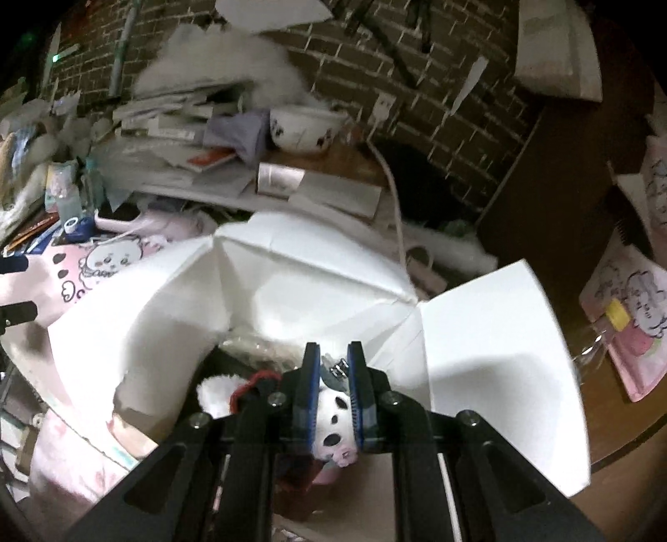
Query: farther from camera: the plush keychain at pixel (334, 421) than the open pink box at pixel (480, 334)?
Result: Yes.
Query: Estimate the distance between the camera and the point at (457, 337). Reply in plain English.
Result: That's 12.2 centimeters.
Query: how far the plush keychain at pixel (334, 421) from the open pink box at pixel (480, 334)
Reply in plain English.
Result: My estimate is 11.5 centimeters.
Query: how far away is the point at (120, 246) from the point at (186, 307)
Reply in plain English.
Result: Just about 27.2 centimeters.
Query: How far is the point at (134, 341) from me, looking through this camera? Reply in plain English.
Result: Estimated at 10.2 centimeters.
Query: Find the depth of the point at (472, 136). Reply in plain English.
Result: Estimated at 48.3 centimeters.
